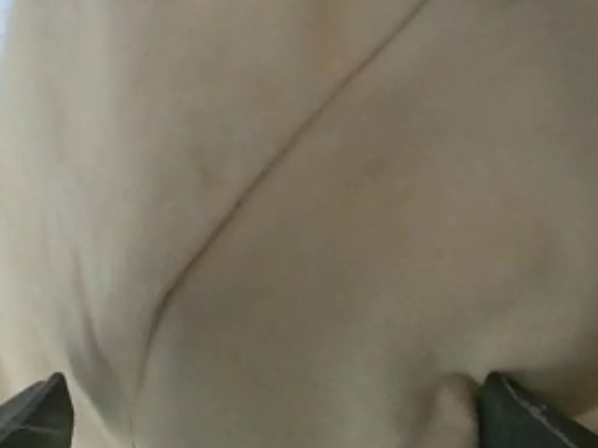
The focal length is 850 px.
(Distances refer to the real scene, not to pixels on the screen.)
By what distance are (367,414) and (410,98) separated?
52 millimetres

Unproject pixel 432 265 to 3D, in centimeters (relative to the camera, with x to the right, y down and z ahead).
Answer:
(2.1, 0.7, 13.4)

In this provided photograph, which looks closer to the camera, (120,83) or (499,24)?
(499,24)

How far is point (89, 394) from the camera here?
0.167m

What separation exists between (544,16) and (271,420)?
0.256 ft

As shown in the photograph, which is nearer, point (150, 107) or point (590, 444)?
point (590, 444)

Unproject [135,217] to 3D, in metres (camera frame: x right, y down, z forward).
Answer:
(-0.029, -0.001, 0.150)

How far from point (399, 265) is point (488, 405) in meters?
0.027

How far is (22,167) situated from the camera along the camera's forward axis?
6.87 inches

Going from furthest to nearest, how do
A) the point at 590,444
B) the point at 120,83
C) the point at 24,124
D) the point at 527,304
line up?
the point at 24,124 → the point at 120,83 → the point at 527,304 → the point at 590,444

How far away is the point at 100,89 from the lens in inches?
6.05

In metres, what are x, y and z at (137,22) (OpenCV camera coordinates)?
(-0.028, -0.034, 0.147)

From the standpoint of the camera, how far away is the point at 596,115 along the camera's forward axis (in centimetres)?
12.3

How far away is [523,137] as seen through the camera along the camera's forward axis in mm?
128

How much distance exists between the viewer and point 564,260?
0.413 feet

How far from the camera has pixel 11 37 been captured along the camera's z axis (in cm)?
17.2

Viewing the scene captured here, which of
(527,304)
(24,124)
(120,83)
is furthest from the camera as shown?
(24,124)

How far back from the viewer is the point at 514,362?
131mm

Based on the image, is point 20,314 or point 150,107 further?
point 20,314

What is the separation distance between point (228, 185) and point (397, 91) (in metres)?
0.032

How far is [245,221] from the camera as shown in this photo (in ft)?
0.470

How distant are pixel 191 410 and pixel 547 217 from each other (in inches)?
2.71

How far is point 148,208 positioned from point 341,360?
4.3 cm
